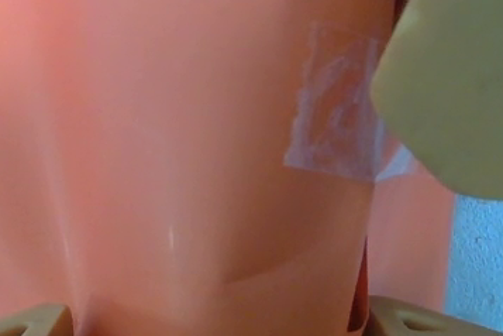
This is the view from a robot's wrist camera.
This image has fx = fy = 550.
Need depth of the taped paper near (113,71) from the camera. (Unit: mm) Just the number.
91
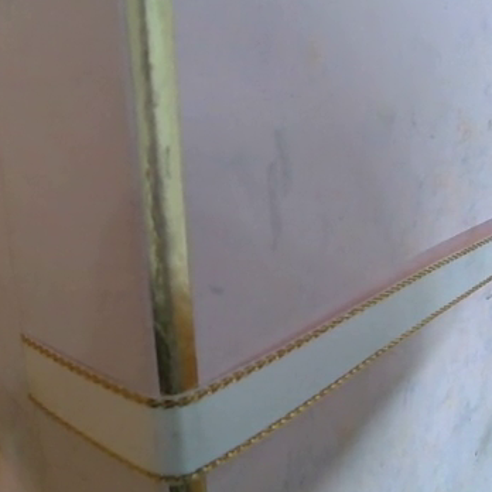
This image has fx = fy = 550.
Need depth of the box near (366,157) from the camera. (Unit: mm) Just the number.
90
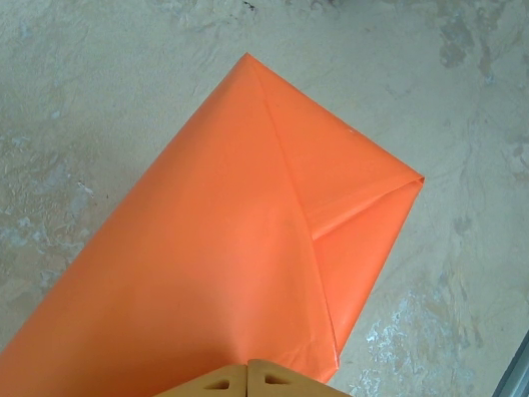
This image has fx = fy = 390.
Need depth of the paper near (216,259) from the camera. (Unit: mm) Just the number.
95
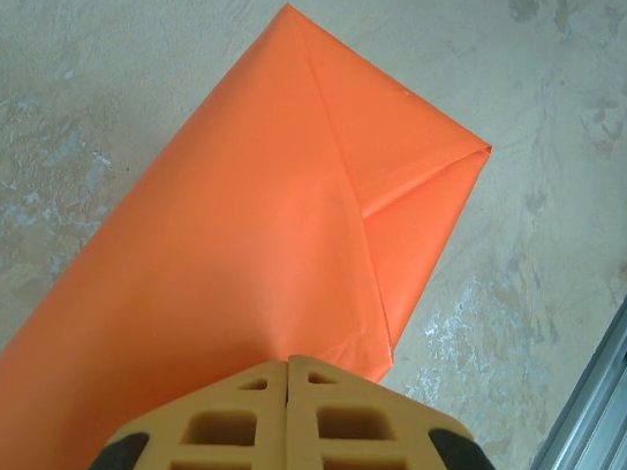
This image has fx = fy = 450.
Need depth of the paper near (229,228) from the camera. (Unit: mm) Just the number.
94
